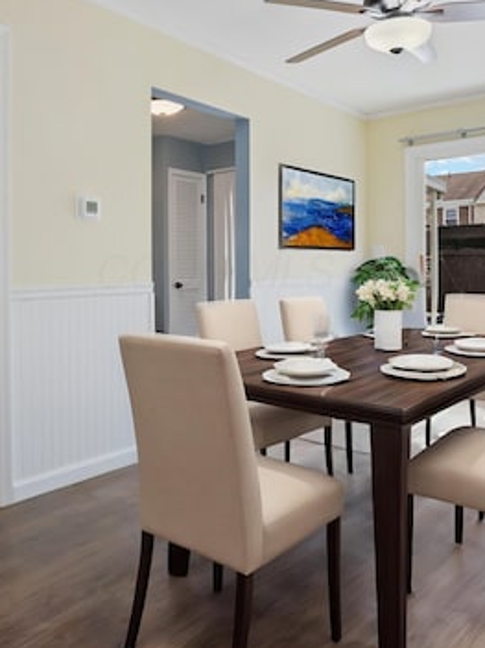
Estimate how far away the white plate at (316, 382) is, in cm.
177.8
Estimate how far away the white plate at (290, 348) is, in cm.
232.8
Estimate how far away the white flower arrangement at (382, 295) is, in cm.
239.1
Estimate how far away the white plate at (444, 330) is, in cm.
281.8
